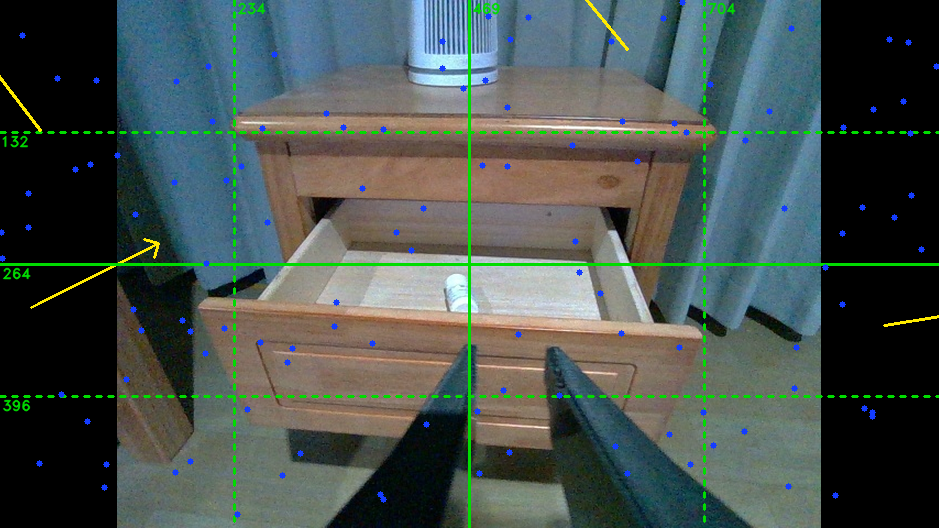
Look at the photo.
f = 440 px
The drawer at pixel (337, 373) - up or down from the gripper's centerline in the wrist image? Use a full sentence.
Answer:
For the jaws to point directly at the drawer at pixel (337, 373), the camera frame direction is down.
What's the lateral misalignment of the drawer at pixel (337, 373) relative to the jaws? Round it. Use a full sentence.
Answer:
Compared with the fingertips, the drawer at pixel (337, 373) sits off to the side by 12 cm to the left.
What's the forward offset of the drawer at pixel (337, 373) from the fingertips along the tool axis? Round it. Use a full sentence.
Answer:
Along the gripper's pointing direction, the drawer at pixel (337, 373) lies ahead of the fingertips by 19 cm.
